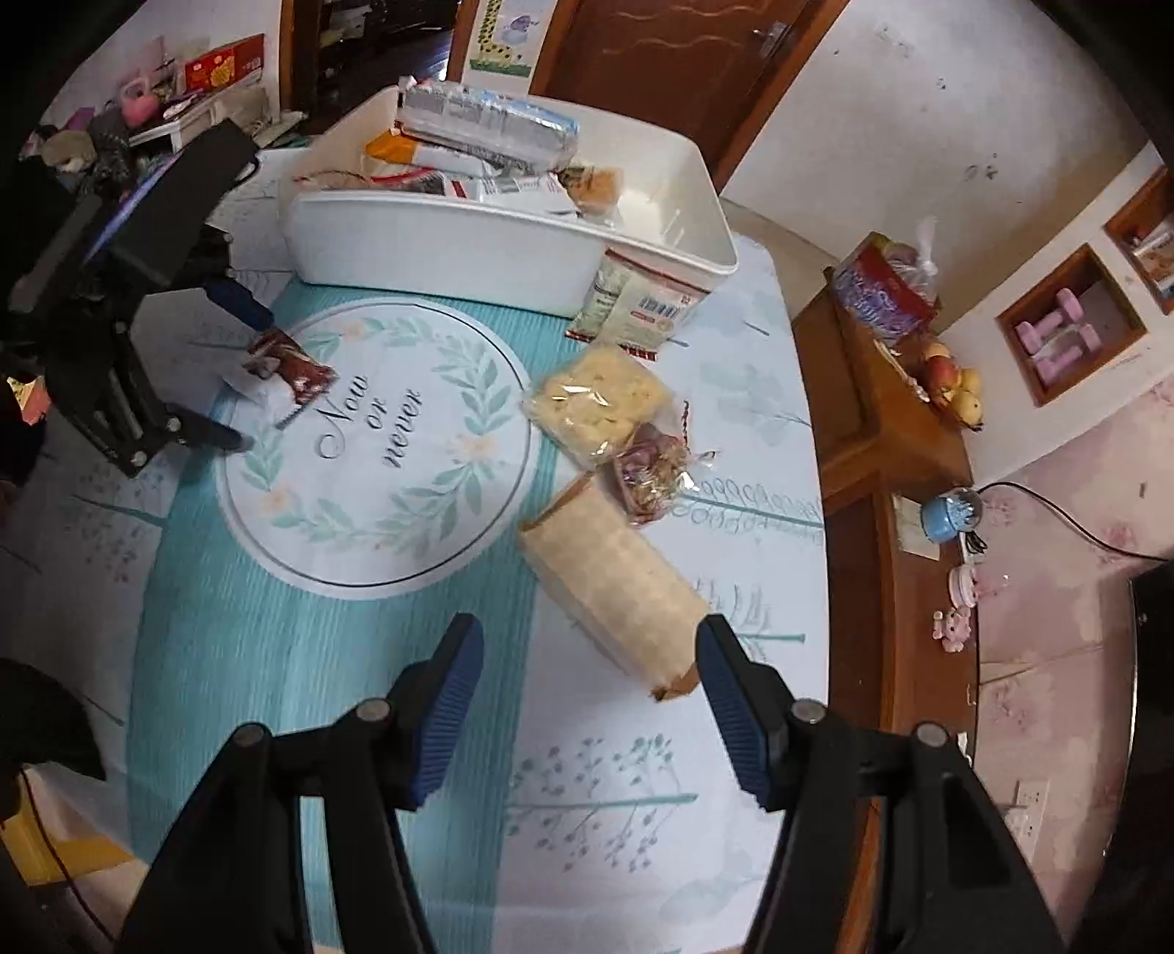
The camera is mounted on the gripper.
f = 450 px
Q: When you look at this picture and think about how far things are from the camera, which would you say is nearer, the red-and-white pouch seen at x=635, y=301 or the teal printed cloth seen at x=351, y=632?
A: The teal printed cloth is closer to the camera.
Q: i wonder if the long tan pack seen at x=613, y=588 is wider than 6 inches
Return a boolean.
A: false
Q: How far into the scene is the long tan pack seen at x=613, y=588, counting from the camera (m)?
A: I'd say 0.227 metres.
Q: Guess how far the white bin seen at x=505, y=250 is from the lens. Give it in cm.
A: I'd estimate 24.0 centimetres.
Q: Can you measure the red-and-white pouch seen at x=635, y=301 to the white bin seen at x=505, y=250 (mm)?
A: It's about 87 millimetres.
